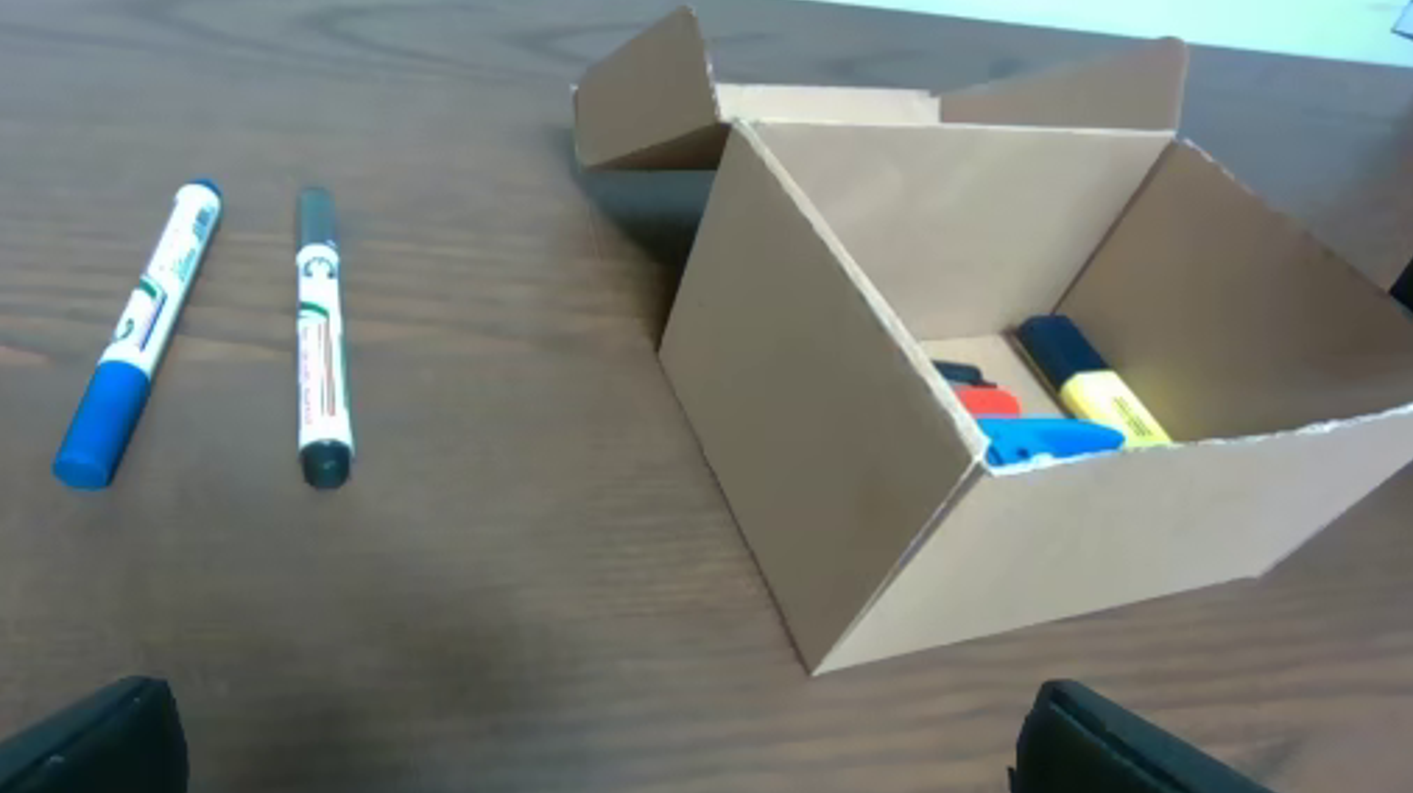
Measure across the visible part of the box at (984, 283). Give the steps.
True size ≈ 21.3 cm
Opposite edges: (693, 424), (1222, 170)
Size in pixels = √((1222 - 693)² + (424 - 170)²) = 587 px
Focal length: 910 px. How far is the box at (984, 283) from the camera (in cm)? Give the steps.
Depth = focal length · true size / size in pixels = 910 · 21.3 / 587 = 33.0 cm
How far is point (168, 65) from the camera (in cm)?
41.5
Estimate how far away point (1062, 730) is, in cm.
8.6
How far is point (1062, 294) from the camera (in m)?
0.384
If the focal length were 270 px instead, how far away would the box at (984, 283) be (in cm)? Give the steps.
Depth = focal length · true size / size in pixels = 270 · 21.3 / 587 = 9.8 cm
